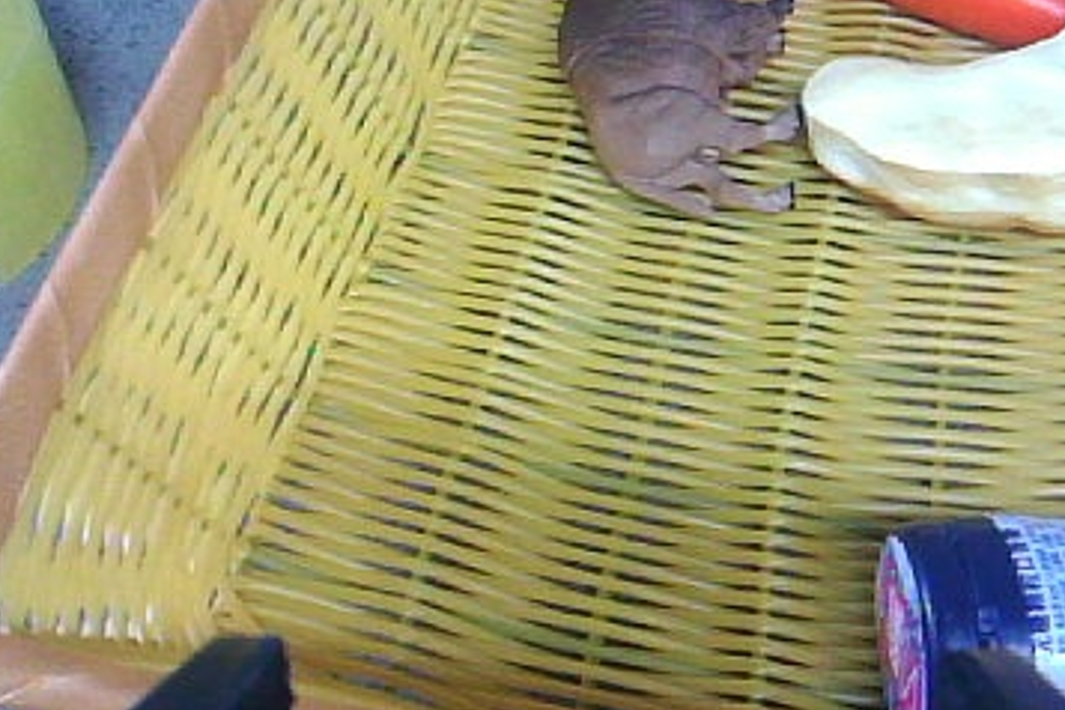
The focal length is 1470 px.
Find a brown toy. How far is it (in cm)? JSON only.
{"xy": [654, 46], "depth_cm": 36.9}
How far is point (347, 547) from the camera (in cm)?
31.1
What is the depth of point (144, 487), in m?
0.280
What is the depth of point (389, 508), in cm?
31.6
